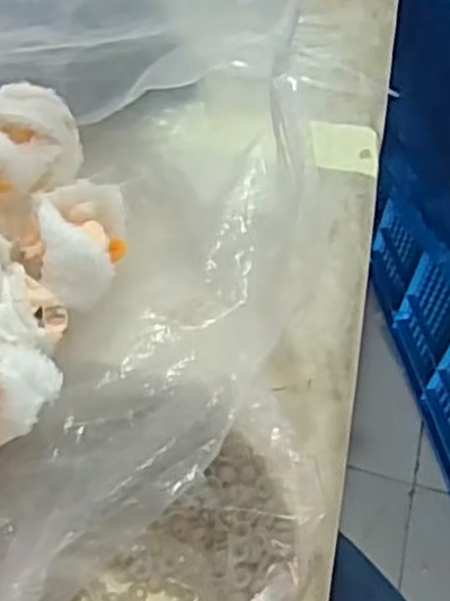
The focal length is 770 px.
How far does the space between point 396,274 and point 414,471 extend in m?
0.31

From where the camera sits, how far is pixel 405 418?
1180mm

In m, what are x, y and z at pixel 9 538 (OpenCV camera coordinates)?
(-0.090, 0.099, 0.314)

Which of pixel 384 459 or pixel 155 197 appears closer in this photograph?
pixel 155 197

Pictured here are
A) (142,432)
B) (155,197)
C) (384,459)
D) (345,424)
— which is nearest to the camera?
(142,432)

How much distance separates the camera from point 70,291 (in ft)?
1.26

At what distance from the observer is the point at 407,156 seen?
106.0 centimetres

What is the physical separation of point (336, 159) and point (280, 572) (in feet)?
0.90

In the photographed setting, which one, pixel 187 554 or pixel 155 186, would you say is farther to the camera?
pixel 155 186

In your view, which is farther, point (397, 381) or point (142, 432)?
point (397, 381)

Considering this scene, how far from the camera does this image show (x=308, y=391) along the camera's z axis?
396mm

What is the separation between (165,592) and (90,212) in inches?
7.48

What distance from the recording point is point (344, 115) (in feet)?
1.72

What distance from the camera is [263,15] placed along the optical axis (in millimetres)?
378

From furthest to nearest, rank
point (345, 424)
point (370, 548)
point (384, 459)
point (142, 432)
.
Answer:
point (384, 459)
point (370, 548)
point (345, 424)
point (142, 432)

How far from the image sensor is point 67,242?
37.8cm

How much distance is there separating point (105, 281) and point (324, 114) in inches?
8.55

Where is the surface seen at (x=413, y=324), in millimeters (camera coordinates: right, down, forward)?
(289, 38, 1187)

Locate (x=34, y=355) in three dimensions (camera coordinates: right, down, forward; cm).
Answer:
(-8.3, 2.4, 33.3)

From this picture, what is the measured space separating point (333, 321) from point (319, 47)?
0.24 metres

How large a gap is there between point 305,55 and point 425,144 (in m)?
0.52

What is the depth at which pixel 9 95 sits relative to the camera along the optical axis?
40.0cm

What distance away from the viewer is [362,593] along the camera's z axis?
500 mm
